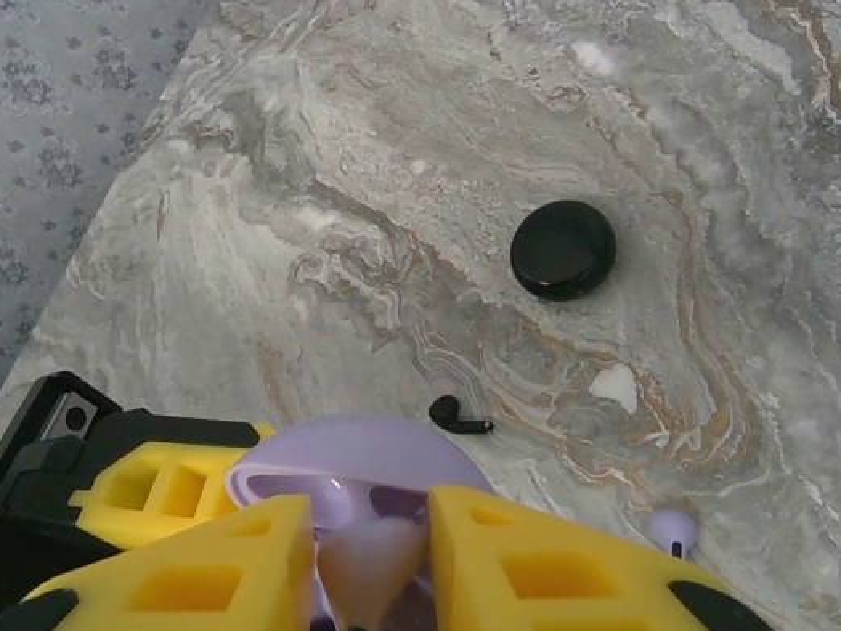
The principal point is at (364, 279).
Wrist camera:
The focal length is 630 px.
Please state where the lilac earbud is relative to the camera as three numbers (x, y, z) in m, using axes x right, y down, z forward. (0.001, 0.038, 0.088)
